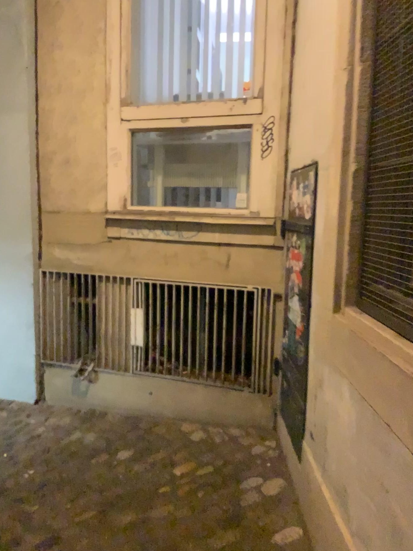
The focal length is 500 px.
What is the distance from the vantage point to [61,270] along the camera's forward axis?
3141 millimetres

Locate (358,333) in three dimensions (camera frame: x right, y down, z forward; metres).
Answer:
(0.43, 0.16, 1.42)

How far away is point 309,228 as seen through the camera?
6.77 feet

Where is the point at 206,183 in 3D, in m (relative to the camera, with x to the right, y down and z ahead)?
(0.00, -0.53, 2.89)

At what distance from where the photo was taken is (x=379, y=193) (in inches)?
60.8

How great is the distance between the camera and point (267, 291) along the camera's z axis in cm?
271

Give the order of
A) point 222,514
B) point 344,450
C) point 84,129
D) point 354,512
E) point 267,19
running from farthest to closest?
1. point 84,129
2. point 267,19
3. point 222,514
4. point 344,450
5. point 354,512

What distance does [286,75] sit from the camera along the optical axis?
2.55 metres

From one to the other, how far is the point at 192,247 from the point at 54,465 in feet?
4.40

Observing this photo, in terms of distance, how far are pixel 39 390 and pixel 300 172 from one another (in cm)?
221

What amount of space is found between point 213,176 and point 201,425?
1.42 metres

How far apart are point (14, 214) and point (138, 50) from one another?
51.2 inches

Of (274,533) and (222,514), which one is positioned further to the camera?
(222,514)

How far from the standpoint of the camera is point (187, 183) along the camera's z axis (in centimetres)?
291

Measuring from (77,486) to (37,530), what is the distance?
32 centimetres

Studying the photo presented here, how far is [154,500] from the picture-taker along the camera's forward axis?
2.19m

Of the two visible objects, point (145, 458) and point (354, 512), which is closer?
point (354, 512)

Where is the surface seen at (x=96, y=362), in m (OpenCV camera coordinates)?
(-0.70, 0.55, 3.17)

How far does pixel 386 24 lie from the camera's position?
4.71ft

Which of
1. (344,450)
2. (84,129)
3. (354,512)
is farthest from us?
(84,129)

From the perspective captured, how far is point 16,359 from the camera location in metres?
3.40

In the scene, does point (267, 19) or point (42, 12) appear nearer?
point (267, 19)

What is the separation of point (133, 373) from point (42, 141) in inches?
60.5
